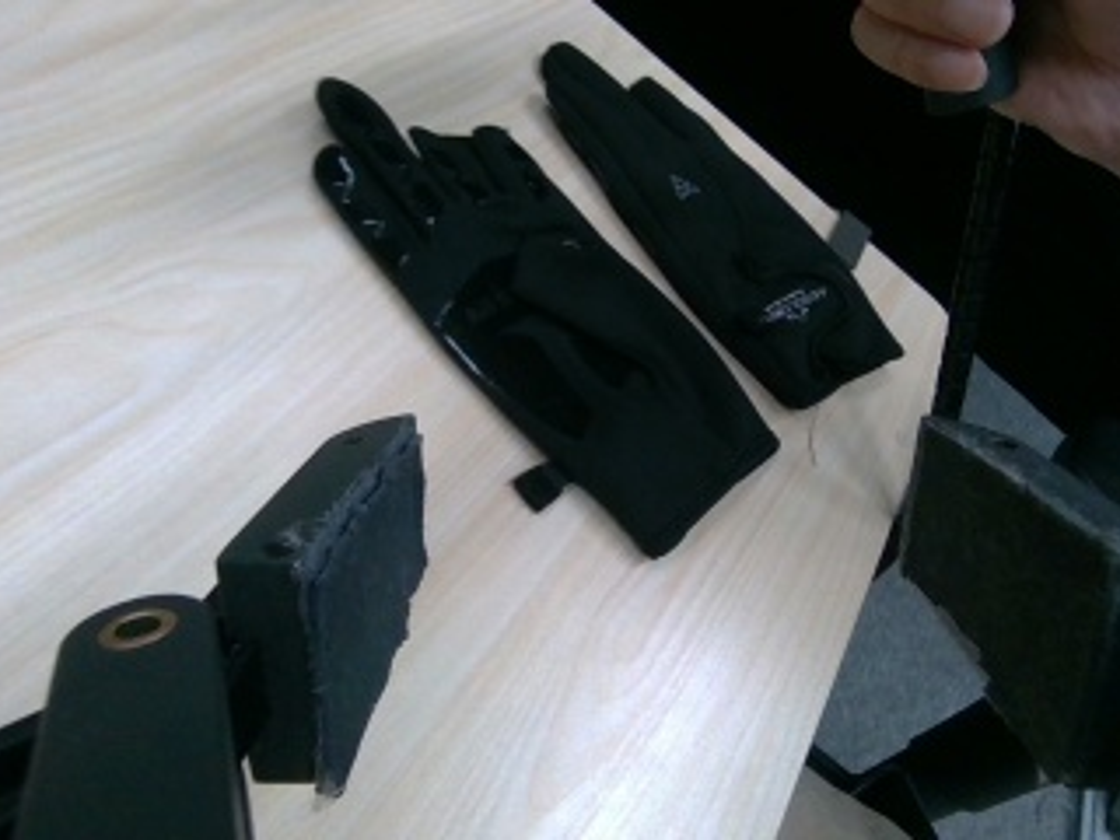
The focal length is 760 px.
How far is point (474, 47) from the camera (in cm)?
36.1
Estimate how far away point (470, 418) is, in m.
0.26
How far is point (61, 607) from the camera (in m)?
0.18
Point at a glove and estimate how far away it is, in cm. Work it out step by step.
Pixel: (761, 278)
Opposite edges: (543, 64), (855, 376)
Span in the image = √((855 - 543)² + (376 - 64)²) = 441 px
Actual span ≈ 21.0 cm
Depth = focal length × actual span / span in the image = 760 × 21.0 / 441 = 36.2 cm
